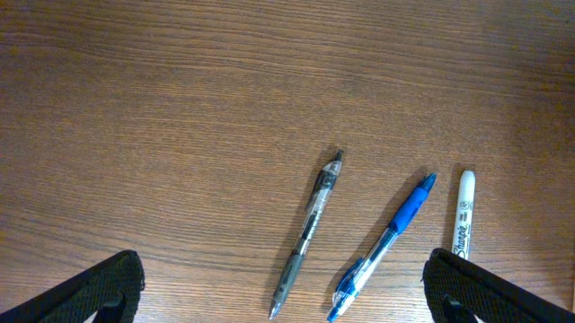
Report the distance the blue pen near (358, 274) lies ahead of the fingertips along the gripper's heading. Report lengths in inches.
Something like 3.8 in.
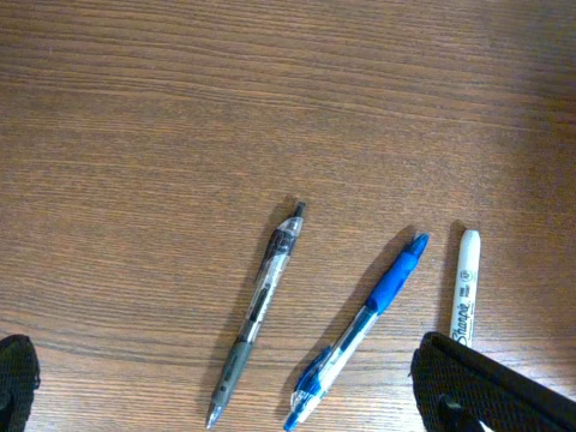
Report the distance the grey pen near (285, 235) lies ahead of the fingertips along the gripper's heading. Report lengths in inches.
Something like 5.3 in.
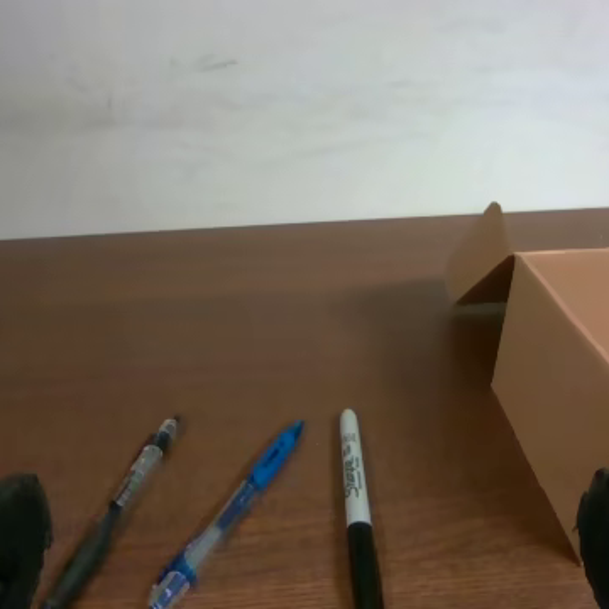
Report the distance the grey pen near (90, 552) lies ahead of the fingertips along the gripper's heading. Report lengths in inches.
Something like 4.4 in.
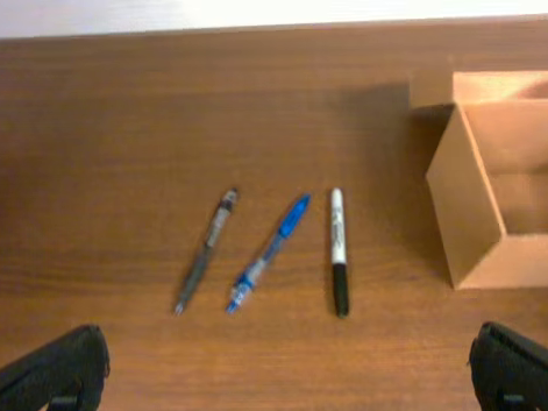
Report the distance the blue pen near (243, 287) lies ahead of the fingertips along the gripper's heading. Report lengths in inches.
Something like 8.0 in.
